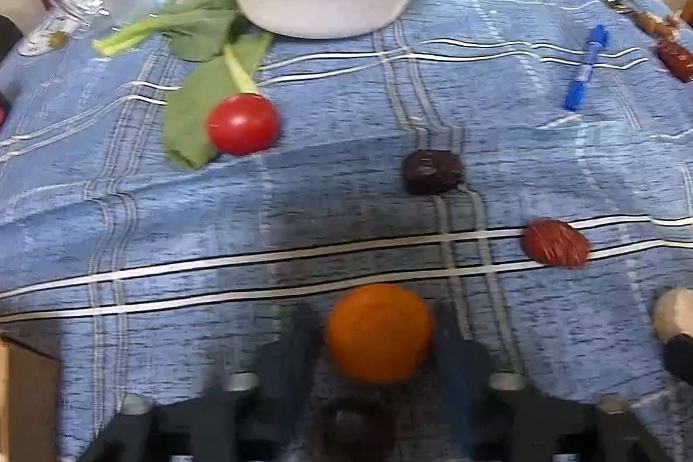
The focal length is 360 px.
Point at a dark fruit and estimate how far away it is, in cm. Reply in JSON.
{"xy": [428, 171], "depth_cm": 14.3}
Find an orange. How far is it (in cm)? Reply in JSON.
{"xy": [379, 327], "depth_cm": 10.2}
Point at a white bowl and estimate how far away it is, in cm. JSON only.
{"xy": [298, 6], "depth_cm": 16.9}
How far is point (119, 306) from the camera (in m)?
0.124
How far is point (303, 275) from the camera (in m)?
0.133
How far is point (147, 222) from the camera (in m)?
0.140
